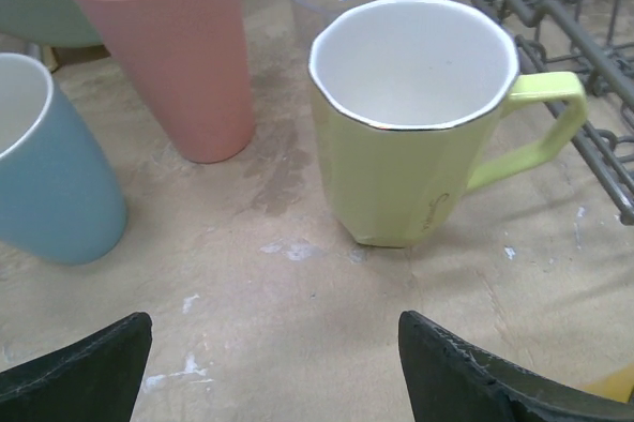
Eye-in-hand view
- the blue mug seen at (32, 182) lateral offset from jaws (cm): 11.5 to the left
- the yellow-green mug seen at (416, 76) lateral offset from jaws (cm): 7.0 to the right
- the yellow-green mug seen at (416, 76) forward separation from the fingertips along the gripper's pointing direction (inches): 5.0
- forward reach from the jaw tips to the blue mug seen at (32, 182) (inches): 2.9
